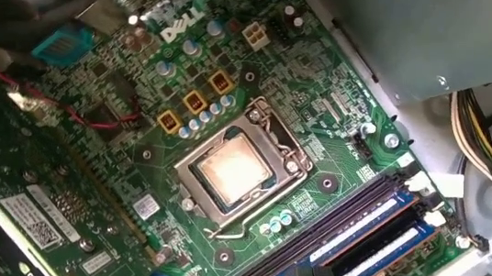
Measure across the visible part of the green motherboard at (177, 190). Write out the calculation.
Physical span ≈ 17.6 cm
Opposite edges: (50, 275), (355, 72)
Apparent span = √((355 − 50)² + (275 − 72)²) = 366 px
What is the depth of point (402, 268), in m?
0.21
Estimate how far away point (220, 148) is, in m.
0.20
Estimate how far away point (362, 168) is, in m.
0.21
